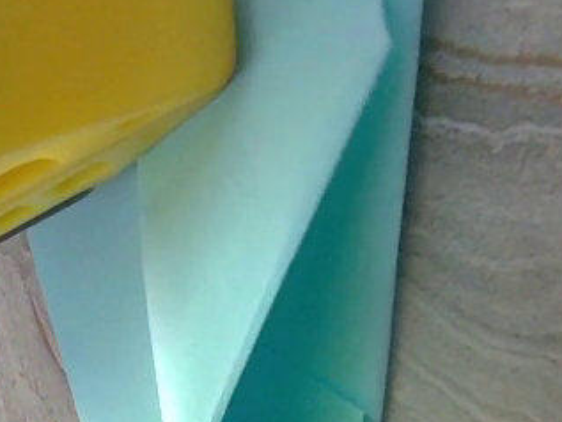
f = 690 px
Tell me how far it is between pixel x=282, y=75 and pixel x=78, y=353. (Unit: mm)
73 mm
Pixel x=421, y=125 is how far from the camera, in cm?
7.5 cm
